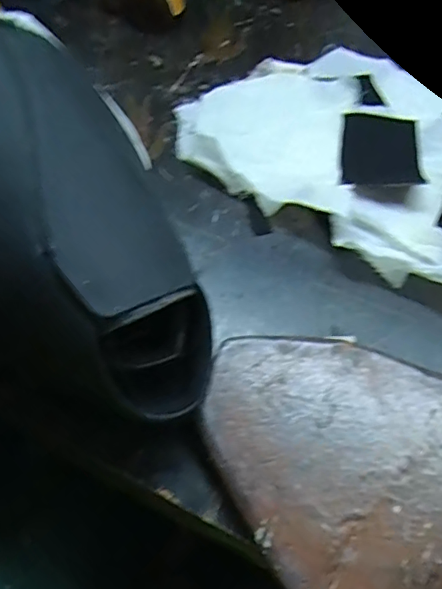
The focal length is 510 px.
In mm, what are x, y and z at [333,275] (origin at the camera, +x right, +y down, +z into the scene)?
(95, -16, 433)

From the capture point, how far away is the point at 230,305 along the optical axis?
41.7 cm

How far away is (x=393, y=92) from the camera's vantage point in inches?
21.06

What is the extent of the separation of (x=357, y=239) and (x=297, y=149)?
0.117 metres

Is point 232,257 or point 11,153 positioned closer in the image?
point 11,153

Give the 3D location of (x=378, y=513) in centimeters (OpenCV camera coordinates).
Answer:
(9.9, 13.8, 32.0)

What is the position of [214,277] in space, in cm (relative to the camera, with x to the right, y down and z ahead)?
(-0.6, -1.4, 42.9)

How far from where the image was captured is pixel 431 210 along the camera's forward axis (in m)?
0.450

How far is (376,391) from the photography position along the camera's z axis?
36.1 centimetres

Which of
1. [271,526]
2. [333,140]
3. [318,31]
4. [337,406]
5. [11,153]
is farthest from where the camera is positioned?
[318,31]

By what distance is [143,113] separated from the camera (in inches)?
20.33

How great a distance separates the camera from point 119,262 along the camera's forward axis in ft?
0.990

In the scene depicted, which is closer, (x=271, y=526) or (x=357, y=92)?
(x=271, y=526)

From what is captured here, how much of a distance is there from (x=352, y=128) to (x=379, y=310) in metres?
0.193

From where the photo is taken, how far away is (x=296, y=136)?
495 mm

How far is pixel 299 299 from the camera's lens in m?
0.421

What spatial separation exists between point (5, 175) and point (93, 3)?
1.361 ft

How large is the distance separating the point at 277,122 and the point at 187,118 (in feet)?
0.293

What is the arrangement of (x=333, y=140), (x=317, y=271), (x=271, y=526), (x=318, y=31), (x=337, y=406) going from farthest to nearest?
(x=318, y=31)
(x=333, y=140)
(x=317, y=271)
(x=337, y=406)
(x=271, y=526)

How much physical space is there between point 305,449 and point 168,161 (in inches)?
11.67

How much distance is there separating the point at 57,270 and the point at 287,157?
27.3cm

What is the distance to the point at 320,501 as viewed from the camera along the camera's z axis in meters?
0.322

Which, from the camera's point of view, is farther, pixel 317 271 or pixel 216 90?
pixel 216 90
